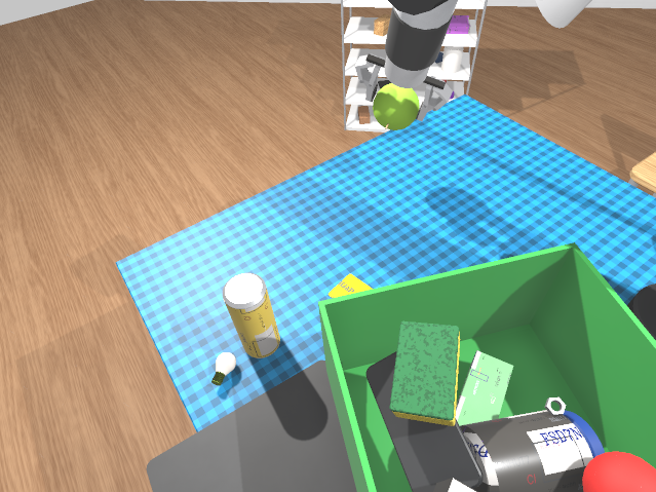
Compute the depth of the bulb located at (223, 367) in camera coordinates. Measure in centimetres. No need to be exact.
It's roughly 58 centimeters from the lens.
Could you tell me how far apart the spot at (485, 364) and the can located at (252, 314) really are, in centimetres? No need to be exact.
approx 29 centimeters
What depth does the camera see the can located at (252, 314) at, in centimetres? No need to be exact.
The camera is 52 centimeters from the can located at (252, 314).
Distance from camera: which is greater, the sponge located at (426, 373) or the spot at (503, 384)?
Farther: the spot at (503, 384)
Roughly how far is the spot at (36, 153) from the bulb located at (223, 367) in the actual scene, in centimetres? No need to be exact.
I'd say 242 centimeters.
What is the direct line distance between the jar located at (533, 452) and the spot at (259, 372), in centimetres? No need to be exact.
Looks like 34 centimeters.
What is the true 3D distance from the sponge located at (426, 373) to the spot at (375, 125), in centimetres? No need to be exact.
Somewhere around 211 centimeters.
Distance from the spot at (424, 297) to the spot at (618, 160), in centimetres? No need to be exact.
Estimated: 211 centimeters.
